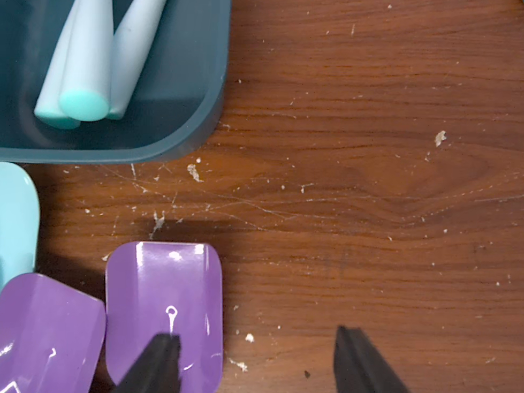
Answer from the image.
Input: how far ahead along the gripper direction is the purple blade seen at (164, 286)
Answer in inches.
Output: 3.7 inches
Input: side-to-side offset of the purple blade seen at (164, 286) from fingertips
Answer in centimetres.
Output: 5.1 centimetres to the left
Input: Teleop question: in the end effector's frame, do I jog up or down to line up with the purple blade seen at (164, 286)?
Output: down
